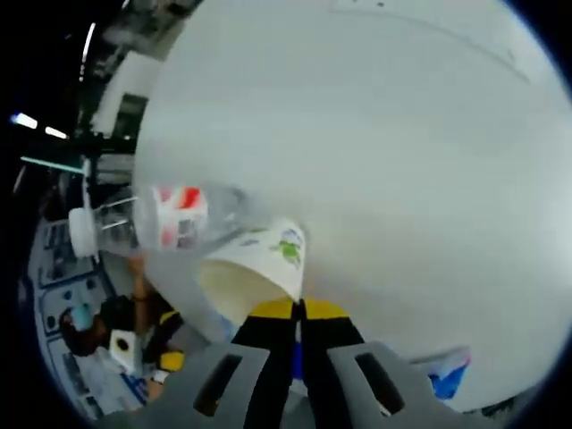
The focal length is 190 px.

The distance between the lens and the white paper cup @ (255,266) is 0.097 meters.
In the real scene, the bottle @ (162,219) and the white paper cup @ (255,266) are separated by 0.079 meters, point to point.
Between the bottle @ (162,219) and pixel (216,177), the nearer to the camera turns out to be the bottle @ (162,219).
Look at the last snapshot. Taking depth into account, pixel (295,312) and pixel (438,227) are 0.135 meters apart.
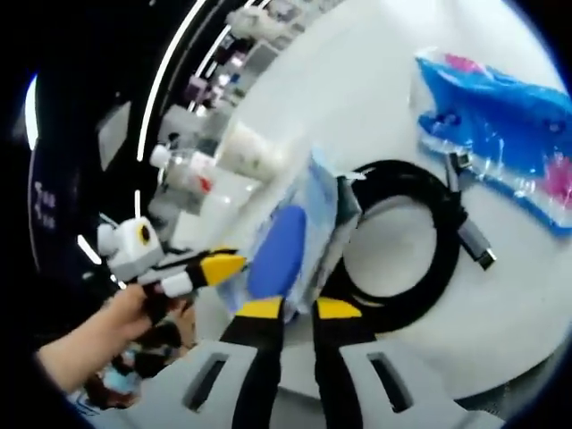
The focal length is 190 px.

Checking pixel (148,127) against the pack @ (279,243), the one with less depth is the pack @ (279,243).
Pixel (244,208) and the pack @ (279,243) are 0.171 meters apart.
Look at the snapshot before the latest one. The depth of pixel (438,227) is 0.130 meters.
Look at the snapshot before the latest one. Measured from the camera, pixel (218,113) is 0.209 meters away.
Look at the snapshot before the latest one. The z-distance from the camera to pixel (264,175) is 0.191 meters.
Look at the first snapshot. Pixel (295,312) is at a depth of 0.092 meters.
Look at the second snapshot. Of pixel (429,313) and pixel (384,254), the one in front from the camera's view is pixel (429,313).
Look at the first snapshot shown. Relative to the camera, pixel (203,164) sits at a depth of 0.226 meters.
